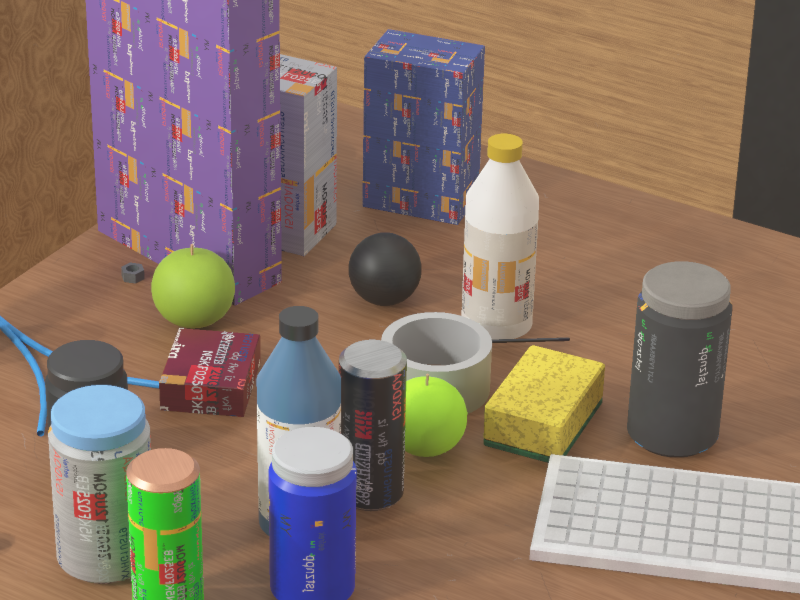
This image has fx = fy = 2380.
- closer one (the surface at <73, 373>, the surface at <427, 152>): the surface at <73, 373>
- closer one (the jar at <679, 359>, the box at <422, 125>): the jar
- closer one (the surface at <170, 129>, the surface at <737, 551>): the surface at <737, 551>
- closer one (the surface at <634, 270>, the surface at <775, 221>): the surface at <634, 270>
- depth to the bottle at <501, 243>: 2.07 m
